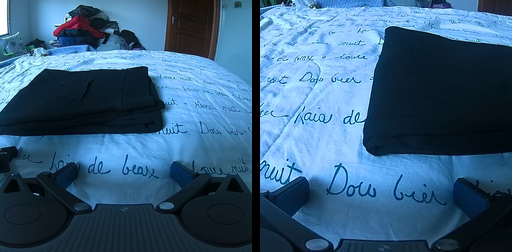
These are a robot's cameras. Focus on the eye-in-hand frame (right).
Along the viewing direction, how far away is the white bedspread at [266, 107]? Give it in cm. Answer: 21.6
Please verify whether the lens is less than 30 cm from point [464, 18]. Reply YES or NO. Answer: NO
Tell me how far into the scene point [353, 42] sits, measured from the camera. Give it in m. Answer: 0.356
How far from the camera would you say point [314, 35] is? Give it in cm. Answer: 40.7
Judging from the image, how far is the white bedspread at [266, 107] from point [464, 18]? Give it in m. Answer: 0.529
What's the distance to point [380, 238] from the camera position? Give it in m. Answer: 0.116
